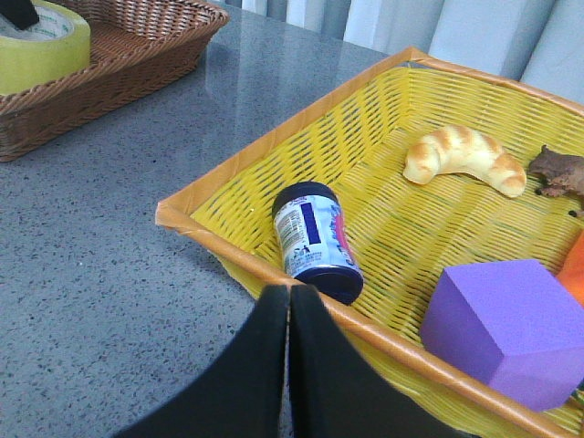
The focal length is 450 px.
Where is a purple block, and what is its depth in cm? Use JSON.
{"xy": [502, 319], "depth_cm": 22.8}
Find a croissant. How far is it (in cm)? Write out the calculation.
Location: (453, 150)
Endpoints: (409, 150), (522, 167)
Apparent span = sqrt((522 - 409)^2 + (167 - 150)^2) = 114 px
Actual span: about 10.4 cm
Depth = focal length * actual span / apparent span = 450 * 10.4 / 114 = 41.1 cm
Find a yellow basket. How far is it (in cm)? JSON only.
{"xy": [411, 230], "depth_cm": 36.8}
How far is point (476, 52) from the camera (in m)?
0.631
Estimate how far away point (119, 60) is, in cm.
40.6
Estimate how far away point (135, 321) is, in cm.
28.2
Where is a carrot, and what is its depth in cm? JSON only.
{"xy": [570, 276], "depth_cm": 30.0}
